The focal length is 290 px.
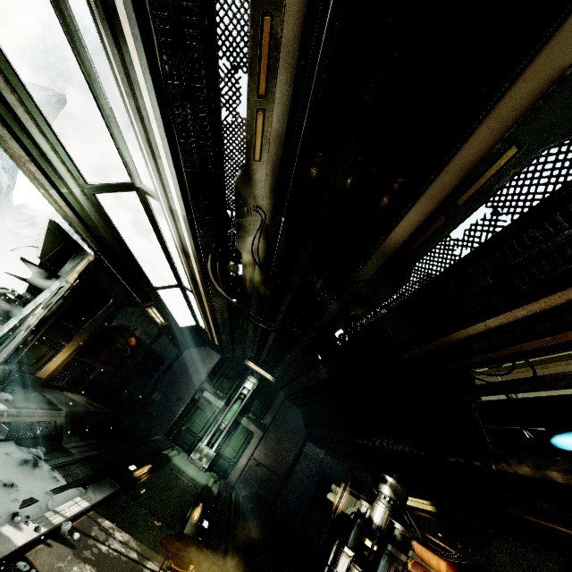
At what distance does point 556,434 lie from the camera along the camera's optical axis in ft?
10.6

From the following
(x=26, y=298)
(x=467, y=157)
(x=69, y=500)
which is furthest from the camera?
(x=26, y=298)

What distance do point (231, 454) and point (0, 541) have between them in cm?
1038

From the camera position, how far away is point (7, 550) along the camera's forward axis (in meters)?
2.90

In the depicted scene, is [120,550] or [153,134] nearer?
[153,134]

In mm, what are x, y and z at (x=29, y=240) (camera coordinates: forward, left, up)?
(22641, 20270, 3573)

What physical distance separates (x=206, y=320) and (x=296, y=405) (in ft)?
20.8

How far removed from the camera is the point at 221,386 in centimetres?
1330

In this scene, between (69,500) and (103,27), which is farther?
(69,500)

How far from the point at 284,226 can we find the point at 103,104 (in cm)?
271

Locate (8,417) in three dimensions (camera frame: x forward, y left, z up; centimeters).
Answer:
(452, 438, -208)

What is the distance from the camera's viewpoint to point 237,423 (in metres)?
12.8

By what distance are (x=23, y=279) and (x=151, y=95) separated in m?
4.68

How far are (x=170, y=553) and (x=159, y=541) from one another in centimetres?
30

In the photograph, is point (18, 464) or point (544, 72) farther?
point (18, 464)

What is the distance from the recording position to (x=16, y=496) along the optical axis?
363 centimetres

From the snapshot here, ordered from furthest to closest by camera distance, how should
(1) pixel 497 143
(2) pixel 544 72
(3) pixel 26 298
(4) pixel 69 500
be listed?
(3) pixel 26 298 > (4) pixel 69 500 > (1) pixel 497 143 > (2) pixel 544 72

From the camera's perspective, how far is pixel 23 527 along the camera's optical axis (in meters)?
3.28

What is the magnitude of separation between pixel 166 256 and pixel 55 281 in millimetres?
1993

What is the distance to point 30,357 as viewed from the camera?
5594mm

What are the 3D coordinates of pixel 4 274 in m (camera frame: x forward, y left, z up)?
(16.11, 15.88, 0.63)

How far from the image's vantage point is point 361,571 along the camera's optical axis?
3717 mm

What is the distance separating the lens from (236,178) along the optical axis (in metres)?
3.63
